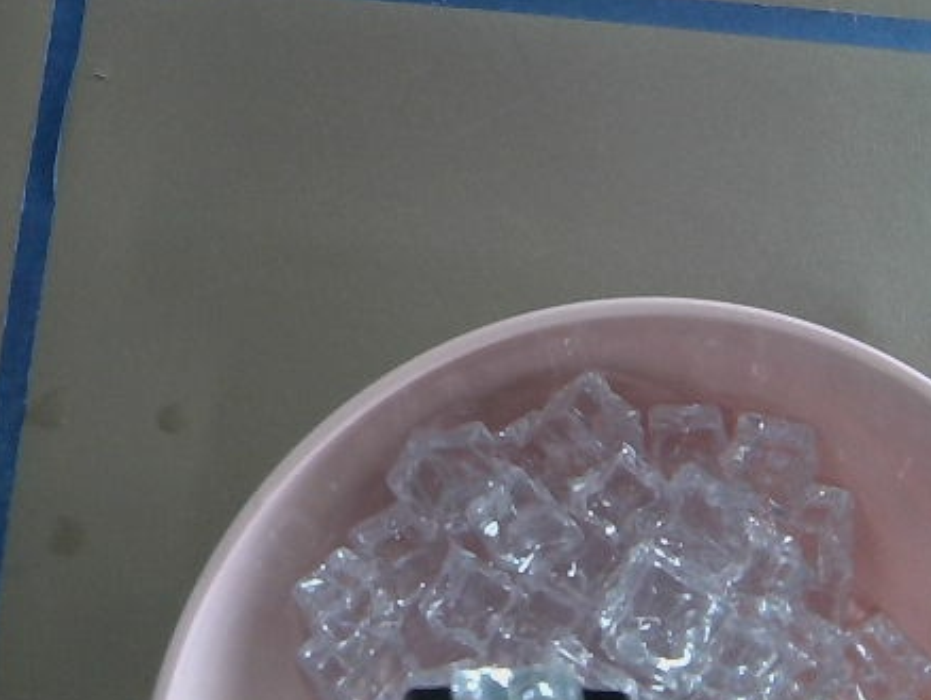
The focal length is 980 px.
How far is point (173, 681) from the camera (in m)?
0.189
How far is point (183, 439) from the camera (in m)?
0.291
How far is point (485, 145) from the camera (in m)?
0.302
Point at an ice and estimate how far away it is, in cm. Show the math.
Location: (689, 432)
Edges: (649, 440), (725, 440)
Apparent size = 725 - 649 = 76 px
True size ≈ 2.0 cm
Depth = focal length * true size / apparent size = 980 * 2.0 / 76 = 25.8 cm
